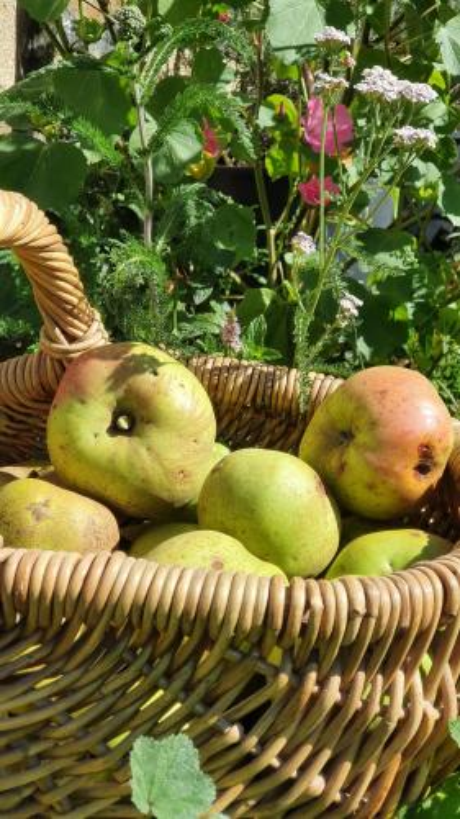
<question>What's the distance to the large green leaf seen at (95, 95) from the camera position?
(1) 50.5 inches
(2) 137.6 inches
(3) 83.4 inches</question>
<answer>1</answer>
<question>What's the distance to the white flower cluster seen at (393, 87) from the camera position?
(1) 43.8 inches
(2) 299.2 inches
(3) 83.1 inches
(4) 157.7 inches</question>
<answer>1</answer>
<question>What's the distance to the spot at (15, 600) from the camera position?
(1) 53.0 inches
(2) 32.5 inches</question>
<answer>2</answer>
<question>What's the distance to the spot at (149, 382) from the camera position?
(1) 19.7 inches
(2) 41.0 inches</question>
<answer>2</answer>
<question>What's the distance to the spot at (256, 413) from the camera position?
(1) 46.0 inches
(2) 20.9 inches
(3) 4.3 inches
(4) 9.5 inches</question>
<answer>1</answer>
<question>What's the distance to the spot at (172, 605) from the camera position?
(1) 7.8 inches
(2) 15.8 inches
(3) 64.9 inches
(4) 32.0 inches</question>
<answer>4</answer>
